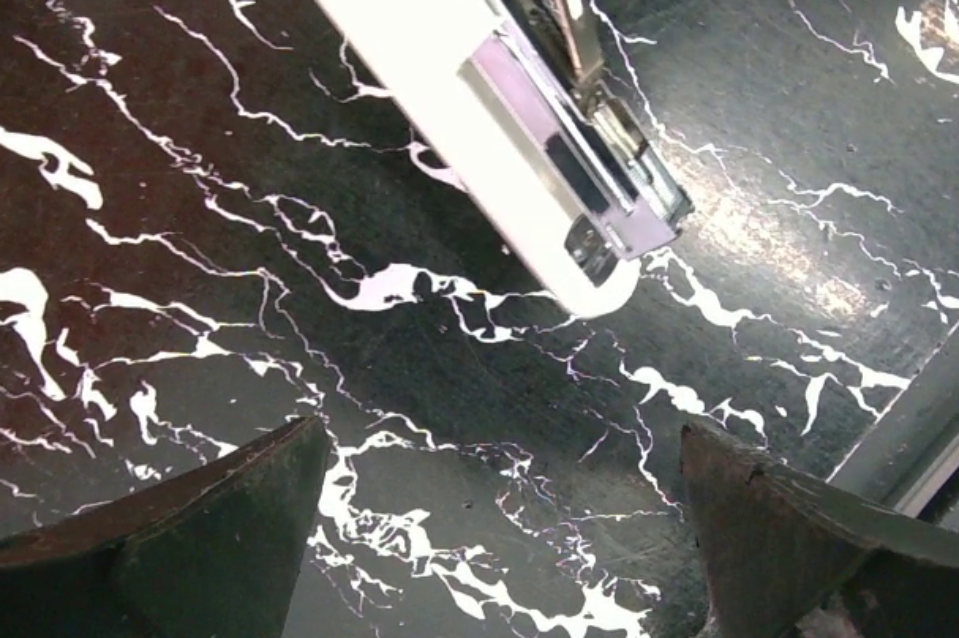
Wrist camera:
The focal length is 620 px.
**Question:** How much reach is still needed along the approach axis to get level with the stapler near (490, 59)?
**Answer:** 40 mm.

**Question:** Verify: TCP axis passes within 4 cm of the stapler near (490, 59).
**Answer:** Nope.

